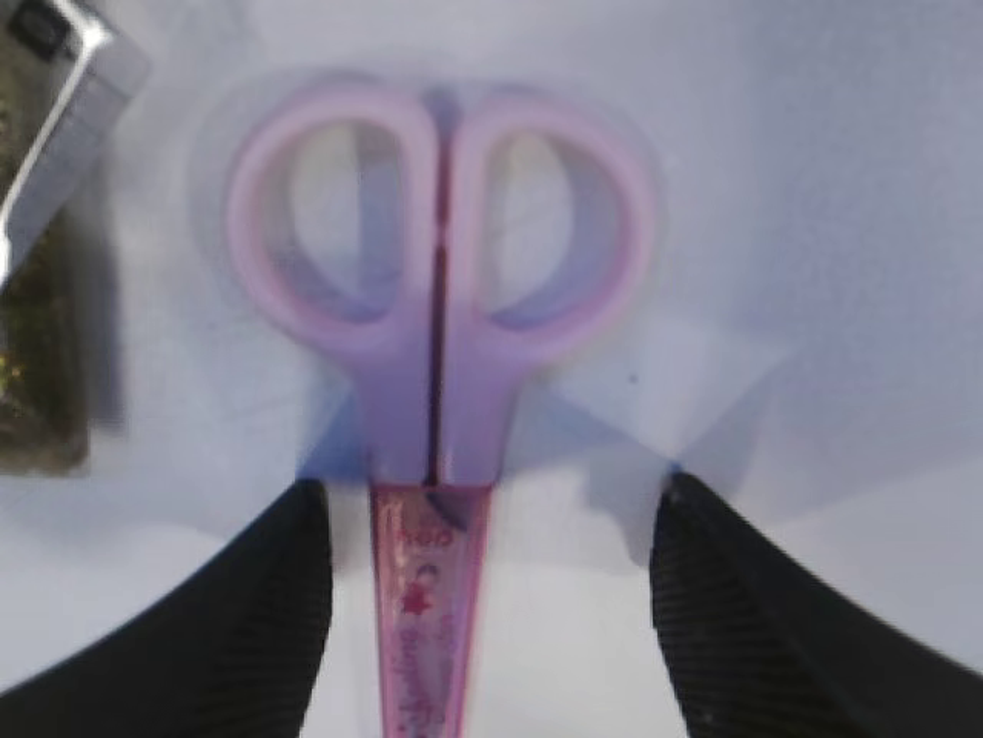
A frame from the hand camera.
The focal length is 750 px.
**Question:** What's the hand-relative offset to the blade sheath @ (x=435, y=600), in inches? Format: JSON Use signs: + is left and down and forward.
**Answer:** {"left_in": 0.3, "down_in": 0.5, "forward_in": -0.3}

